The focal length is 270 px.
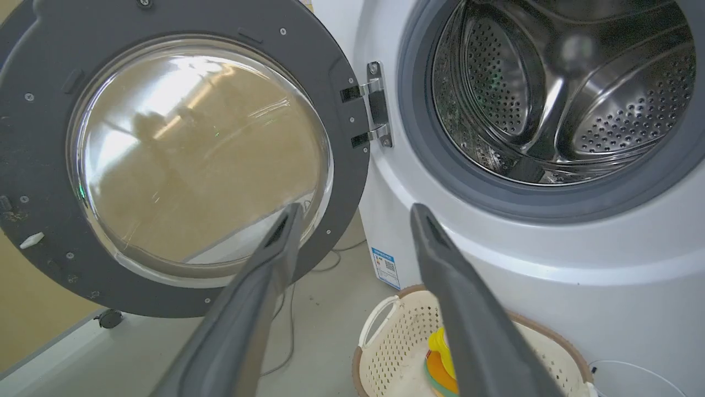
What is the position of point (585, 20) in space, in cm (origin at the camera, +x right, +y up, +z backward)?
(44.2, 33.6, -48.8)

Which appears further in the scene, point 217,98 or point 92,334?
point 92,334

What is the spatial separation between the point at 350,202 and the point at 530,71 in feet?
1.676

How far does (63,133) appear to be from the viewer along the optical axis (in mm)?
265

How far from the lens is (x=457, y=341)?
0.227 feet

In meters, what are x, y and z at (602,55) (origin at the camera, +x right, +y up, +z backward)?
(0.483, 0.273, -0.499)

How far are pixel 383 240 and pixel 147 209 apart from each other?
44.0 cm

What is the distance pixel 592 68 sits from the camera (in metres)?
0.517

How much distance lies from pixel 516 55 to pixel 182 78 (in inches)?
26.07

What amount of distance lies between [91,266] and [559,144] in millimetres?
879

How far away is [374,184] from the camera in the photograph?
0.537m

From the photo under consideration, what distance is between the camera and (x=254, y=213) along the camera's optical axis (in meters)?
0.390

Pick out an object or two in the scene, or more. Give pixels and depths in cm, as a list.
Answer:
- washing machine (551, 264): 37.1 cm
- door (341, 54): 37.7 cm

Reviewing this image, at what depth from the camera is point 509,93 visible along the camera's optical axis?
0.645 meters

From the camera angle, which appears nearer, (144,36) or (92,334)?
(144,36)

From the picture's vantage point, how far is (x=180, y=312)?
1.255 feet

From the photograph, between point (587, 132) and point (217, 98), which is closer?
point (217, 98)

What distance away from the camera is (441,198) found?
0.458 meters
